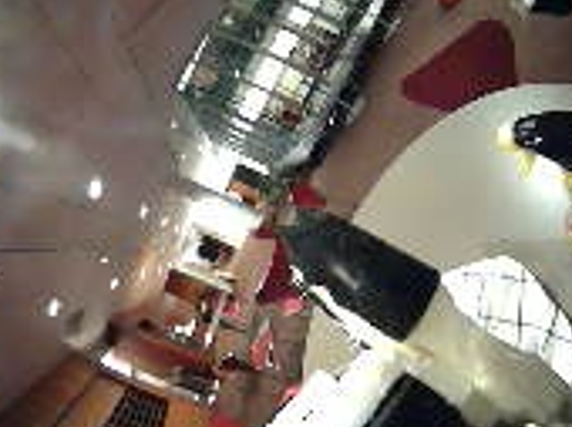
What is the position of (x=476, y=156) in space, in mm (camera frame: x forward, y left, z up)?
(463, -390, 131)

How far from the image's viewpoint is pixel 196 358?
4491mm

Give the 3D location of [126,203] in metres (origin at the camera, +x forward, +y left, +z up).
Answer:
(3.786, 2.599, 0.239)

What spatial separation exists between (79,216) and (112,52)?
200.9cm

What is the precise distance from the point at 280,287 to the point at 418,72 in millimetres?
1401

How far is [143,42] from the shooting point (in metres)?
2.569

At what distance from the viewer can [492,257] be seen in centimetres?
33.9

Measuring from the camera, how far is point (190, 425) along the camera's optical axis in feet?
9.805

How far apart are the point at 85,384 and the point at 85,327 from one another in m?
1.048

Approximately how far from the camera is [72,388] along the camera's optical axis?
2413 mm

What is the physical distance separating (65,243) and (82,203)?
0.554m

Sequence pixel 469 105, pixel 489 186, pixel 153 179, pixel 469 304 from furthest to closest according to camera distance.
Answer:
1. pixel 153 179
2. pixel 469 105
3. pixel 489 186
4. pixel 469 304

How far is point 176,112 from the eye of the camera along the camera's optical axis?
169.88 inches

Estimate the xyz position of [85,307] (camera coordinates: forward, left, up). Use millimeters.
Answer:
(3290, 3290, -1436)

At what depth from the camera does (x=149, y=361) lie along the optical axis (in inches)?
162.95

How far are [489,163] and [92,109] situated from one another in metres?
3.276

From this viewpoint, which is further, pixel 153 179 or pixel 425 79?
pixel 153 179

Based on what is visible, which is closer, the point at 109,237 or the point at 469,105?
the point at 469,105

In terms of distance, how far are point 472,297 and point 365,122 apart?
3.905m

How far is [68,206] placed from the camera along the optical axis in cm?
242.9

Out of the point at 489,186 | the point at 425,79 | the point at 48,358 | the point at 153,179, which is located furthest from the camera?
the point at 153,179

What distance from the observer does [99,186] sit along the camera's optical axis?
293.7 cm

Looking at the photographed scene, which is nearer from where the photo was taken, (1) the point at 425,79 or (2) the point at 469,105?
(2) the point at 469,105
